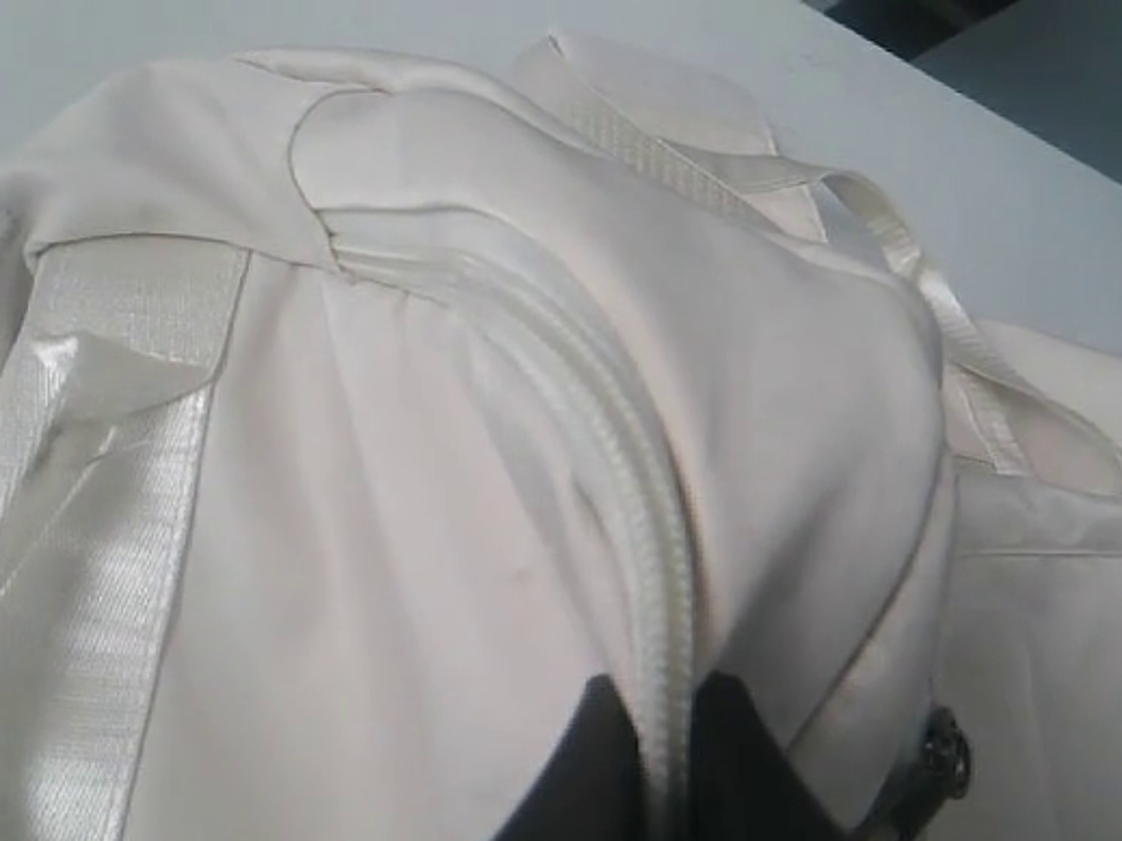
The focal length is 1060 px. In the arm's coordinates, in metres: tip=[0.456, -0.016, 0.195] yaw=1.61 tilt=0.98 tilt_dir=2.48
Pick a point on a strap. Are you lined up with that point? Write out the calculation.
Strap: at (76, 491)
Spot straight below the gripper: (140, 792)
Gap right in the picture ≈ -0.019 m
Gap up in the picture ≈ 0.065 m
Picture right, in the arm's axes = (cos(yaw), sin(yaw)) = (cos(1.61), sin(1.61)) = (-0.039, 0.999)
Picture up, in the arm's axes = (-sin(yaw), cos(yaw)) = (-0.999, -0.039)
Move = gap right × picture right + gap up × picture up = -0.019 × (-0.039, 0.999) + 0.065 × (-0.999, -0.039) = (-0.064, -0.022) m
Target = tip + move = (0.456, -0.016) + (-0.064, -0.022) = (0.392, -0.038) m
Distance to move = √((-0.064)² + (-0.022)²) = 0.068 m
Lined up (within 0.02 m)? 0.068 ≥ 0.02, so no
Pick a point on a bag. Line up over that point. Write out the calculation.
Bag: at (269, 556)
Spot straight below the gripper: (140, 792)
Gap right in the picture ≈ 0.019 m
Gap up in the picture ≈ 0.053 m
Picture right, in the arm's axes = (cos(yaw), sin(yaw)) = (cos(1.61), sin(1.61)) = (-0.039, 0.999)
Picture up, in the arm's axes = (-sin(yaw), cos(yaw)) = (-0.999, -0.039)
Move = gap right × picture right + gap up × picture up = 0.019 × (-0.039, 0.999) + 0.053 × (-0.999, -0.039) = (-0.054, 0.017) m
Target = tip + move = (0.456, -0.016) + (-0.054, 0.017) = (0.402, 0.001) m
Distance to move = √((-0.054)² + 0.017²) = 0.057 m
Lined up before moving (within 0.02 m)? 0.057 ≥ 0.02, so no
